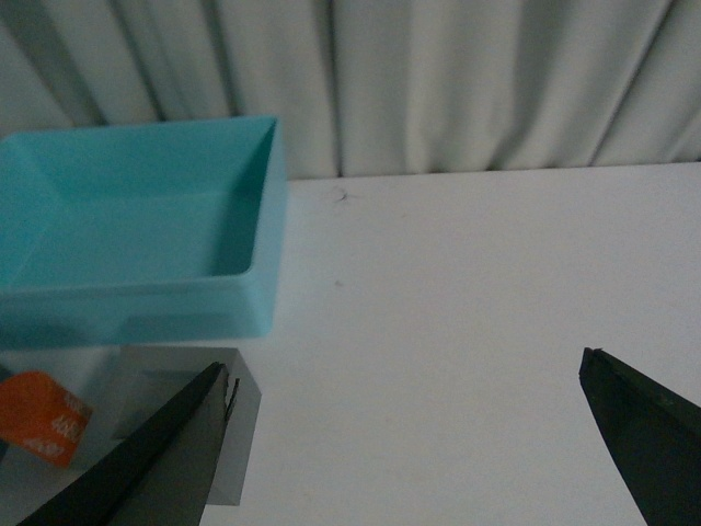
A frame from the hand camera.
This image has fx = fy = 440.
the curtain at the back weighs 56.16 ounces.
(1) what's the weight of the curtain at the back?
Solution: the curtain at the back weighs 56.16 ounces.
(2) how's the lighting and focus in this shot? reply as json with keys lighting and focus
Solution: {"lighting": "dim", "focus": "slightly soft"}
(3) For this image, is the camera closer to the spot at column 385, row 227 or not, when compared with the spot @ column 246, row 437? Return a boolean.
Solution: false
(4) Which one is deeper in the image, the spot at column 546, row 501 or the spot at column 55, row 362?
Solution: The spot at column 55, row 362 is farther.
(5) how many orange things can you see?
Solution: there is one orange thing, over at the left edge.
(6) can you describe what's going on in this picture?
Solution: a pale tabletop sits in front of a light curtain, with an open light blue bin on the left and a grey container holding something orange below it. two dark gripper fingers poke in from the bottom corners, and the right side of the table is mostly empty.
